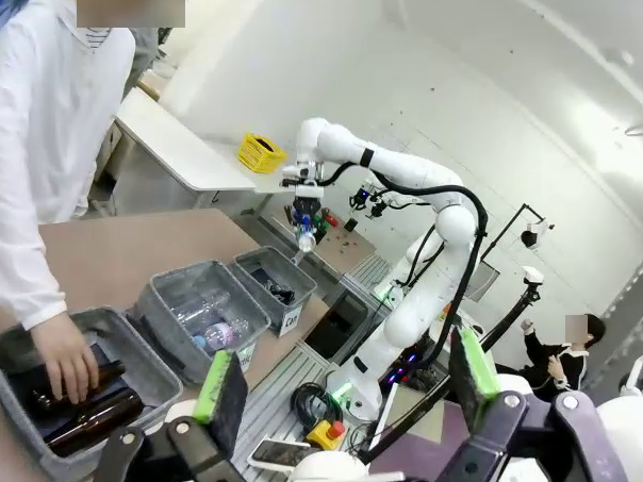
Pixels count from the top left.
Query: Quick one: depth of the spot at (208, 289)?
(A) 0.93 metres
(B) 2.01 metres
Result: (A) 0.93 metres
Query: Quick one: depth of the spot at (109, 285)?
(A) 4.67 metres
(B) 0.71 metres
(C) 1.33 metres
(D) 2.50 metres
Result: (B) 0.71 metres
Query: Quick one: depth of the spot at (282, 42)?
(A) 0.22 metres
(B) 2.25 metres
(C) 1.04 metres
(D) 0.48 metres
Result: (B) 2.25 metres
Query: Quick one: depth of the spot at (512, 144)?
(A) 0.66 metres
(B) 1.43 metres
(C) 3.07 metres
Result: (C) 3.07 metres
Query: Quick one: depth of the spot at (447, 59)?
(A) 3.09 metres
(B) 1.89 metres
(C) 5.04 metres
(D) 8.22 metres
Result: (A) 3.09 metres
Query: Quick one: depth of the spot at (29, 13)?
(A) 0.44 metres
(B) 0.74 metres
Result: (A) 0.44 metres
Query: how far away is the spot at (59, 406) from the camera in this shot
(A) 0.44 metres
(B) 0.30 metres
(C) 0.97 metres
(D) 0.65 metres
Result: (A) 0.44 metres
Query: Quick check: how far is the spot at (447, 59) from the spot at (512, 144)?
(A) 0.96 metres
(B) 0.46 metres
(C) 2.02 metres
Result: (A) 0.96 metres
